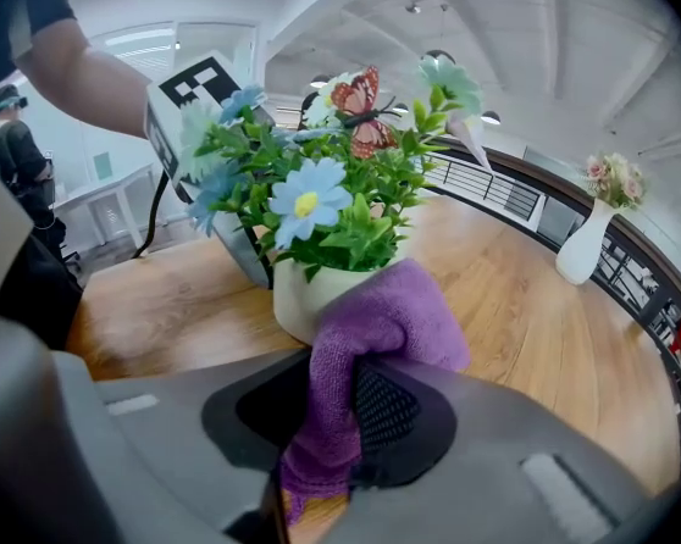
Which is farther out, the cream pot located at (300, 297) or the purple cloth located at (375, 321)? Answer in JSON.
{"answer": "cream pot"}
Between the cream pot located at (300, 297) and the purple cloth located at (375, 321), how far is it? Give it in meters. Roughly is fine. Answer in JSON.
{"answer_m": 0.05}
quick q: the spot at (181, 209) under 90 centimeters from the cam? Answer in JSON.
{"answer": false}
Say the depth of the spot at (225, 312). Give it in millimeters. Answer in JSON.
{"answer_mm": 160}
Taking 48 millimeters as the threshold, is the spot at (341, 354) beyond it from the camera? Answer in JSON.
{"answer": true}
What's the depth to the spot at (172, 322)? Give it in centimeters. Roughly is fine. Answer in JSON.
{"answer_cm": 14}
